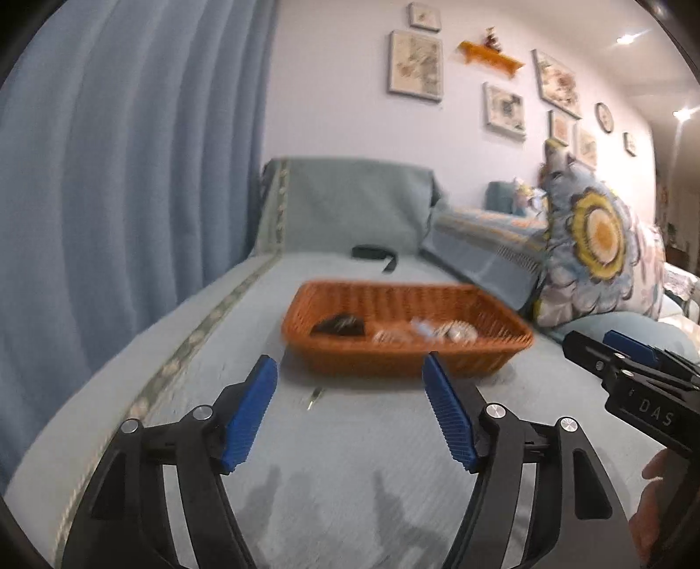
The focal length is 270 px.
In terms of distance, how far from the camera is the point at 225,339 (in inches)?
14.00

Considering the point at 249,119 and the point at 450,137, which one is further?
the point at 450,137

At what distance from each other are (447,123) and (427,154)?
24.1 cm

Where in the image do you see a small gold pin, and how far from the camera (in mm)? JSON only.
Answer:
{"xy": [315, 397], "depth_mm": 253}

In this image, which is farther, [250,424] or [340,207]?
[340,207]

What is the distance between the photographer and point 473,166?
1.312 metres

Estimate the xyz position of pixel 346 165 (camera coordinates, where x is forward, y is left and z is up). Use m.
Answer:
(1.158, 0.017, 0.544)

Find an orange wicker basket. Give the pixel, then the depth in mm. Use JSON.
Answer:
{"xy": [333, 356], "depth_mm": 259}

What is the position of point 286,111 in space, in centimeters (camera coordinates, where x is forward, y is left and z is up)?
(117.6, 33.0, 89.9)

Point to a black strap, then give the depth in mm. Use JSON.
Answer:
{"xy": [373, 254], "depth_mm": 1080}

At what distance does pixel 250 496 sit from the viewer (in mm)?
137

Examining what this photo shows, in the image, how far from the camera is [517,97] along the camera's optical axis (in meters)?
1.158

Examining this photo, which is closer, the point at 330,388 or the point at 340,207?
the point at 330,388

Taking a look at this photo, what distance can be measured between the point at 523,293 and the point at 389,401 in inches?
17.69

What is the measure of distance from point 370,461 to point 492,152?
164.9cm

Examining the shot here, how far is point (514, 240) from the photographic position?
60.0 centimetres

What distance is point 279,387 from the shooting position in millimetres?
265

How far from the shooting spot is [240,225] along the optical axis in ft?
3.626

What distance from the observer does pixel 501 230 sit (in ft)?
2.216

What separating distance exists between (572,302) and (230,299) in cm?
67.4
